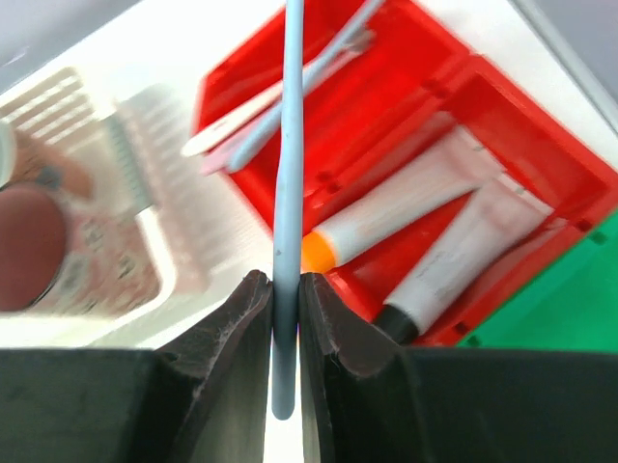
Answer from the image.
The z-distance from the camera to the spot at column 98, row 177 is 15.1 inches.
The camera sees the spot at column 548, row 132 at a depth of 9.7 inches.
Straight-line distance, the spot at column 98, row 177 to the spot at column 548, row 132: 14.4 inches.
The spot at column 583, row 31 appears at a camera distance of 14.2 inches.
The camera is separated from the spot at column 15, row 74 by 16.7 inches.
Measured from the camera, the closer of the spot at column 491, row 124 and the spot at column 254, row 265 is the spot at column 491, row 124.
